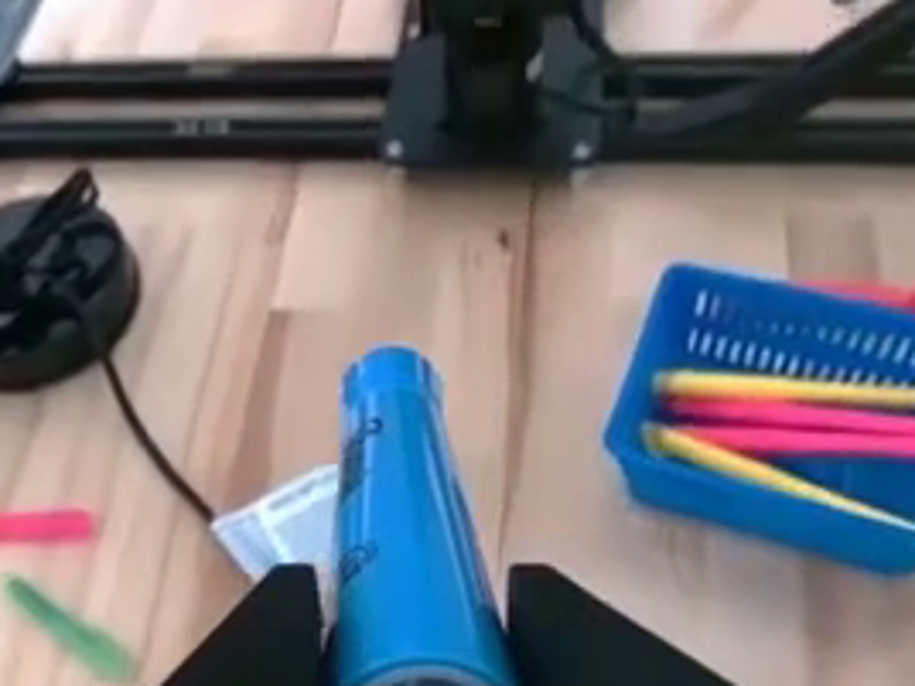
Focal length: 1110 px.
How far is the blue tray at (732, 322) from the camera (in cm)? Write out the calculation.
Physical size ≈ 11.7 cm
Opposite edges: (784, 540), (838, 297)
Apparent size = √((838 - 784)² + (540 - 297)²) = 249 px
Distance = focal length · physical size / apparent size = 1110 · 11.7 / 249 = 52.2 cm
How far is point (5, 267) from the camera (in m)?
0.598
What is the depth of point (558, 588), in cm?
9.9
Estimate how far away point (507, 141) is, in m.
0.631
